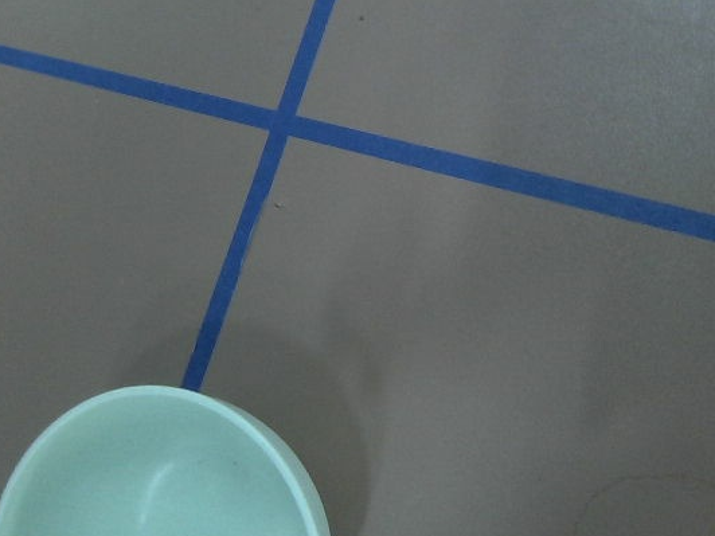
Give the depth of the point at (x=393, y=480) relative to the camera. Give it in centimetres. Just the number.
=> 25.7
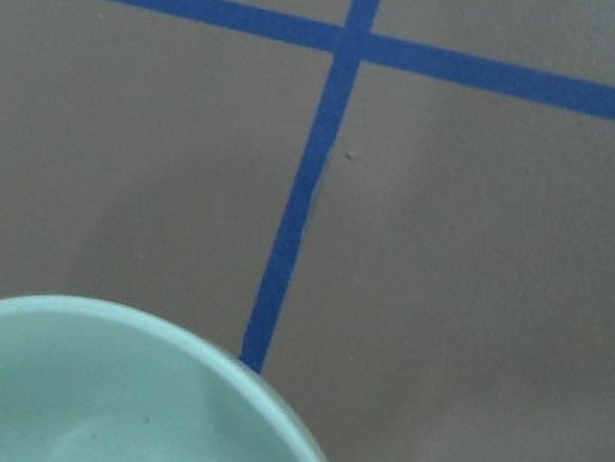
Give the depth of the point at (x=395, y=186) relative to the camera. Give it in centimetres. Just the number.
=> 23.5
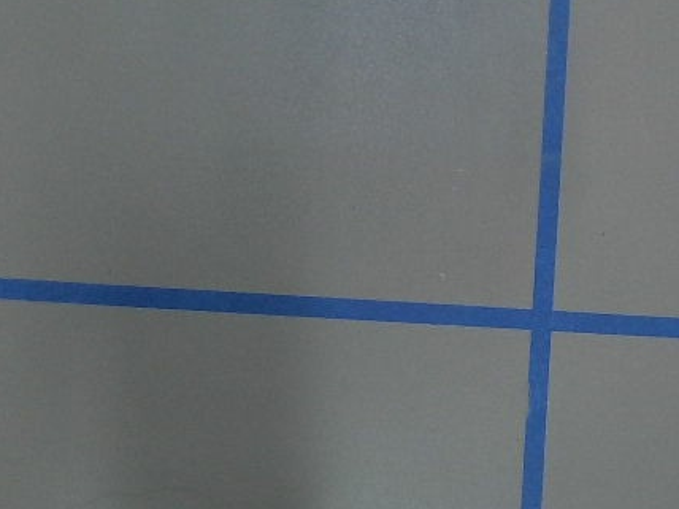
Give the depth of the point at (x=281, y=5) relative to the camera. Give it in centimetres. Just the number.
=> 35.9
